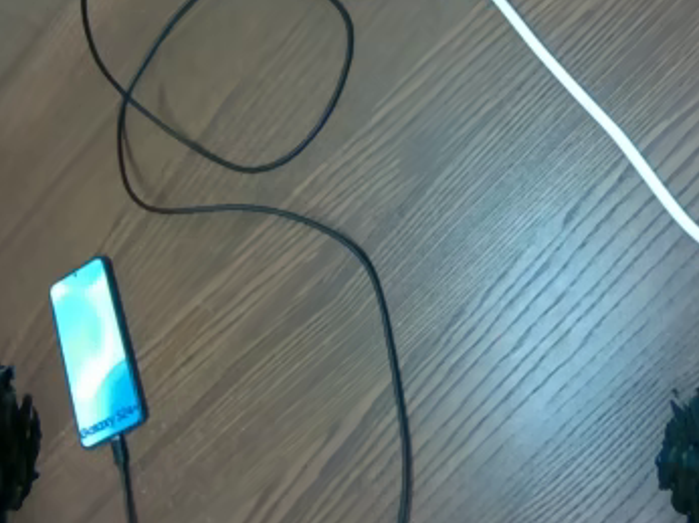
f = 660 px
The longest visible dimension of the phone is 6 inches.
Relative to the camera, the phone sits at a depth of 23 inches.
